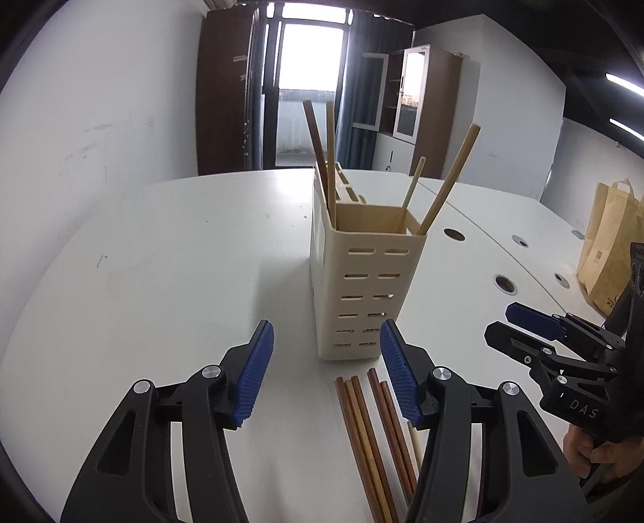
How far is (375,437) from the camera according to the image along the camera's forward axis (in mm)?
193

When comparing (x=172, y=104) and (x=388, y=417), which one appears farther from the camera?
(x=172, y=104)

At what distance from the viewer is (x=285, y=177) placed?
0.700 metres

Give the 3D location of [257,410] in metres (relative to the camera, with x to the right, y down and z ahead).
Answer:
(-0.067, 0.140, 0.204)

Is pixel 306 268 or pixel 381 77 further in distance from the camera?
pixel 381 77

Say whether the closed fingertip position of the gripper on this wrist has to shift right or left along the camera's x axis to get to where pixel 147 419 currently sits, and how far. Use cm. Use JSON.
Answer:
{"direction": "left", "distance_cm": 5.2}

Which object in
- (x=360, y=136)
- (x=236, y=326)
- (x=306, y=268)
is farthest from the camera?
(x=360, y=136)

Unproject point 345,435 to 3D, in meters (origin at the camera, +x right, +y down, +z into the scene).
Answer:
(0.017, 0.160, 0.193)

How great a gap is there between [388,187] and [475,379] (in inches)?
23.90

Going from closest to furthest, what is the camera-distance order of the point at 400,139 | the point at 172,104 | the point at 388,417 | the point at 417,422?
1. the point at 417,422
2. the point at 388,417
3. the point at 172,104
4. the point at 400,139

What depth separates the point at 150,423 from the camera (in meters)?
0.048

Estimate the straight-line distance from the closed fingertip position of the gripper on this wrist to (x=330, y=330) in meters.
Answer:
0.097

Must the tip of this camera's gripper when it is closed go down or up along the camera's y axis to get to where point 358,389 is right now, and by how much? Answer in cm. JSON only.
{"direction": "down", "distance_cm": 9.3}

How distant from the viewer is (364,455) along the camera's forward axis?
0.179 metres

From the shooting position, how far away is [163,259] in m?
0.360

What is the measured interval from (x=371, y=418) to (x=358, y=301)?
124 millimetres

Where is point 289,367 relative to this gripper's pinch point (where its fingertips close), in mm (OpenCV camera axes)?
(-40, 74, 117)

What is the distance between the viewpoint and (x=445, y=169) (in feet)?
6.608

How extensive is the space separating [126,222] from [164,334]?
0.392 meters

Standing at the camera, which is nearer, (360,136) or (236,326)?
(236,326)

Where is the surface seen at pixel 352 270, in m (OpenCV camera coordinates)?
(0.020, 0.003, 0.185)

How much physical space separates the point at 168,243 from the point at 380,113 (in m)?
2.691

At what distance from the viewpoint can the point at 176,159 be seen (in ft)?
4.141

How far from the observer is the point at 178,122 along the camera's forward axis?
1194mm

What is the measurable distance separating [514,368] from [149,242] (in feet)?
2.136

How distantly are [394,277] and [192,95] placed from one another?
2.058m

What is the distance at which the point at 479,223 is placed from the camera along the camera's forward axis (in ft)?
1.963
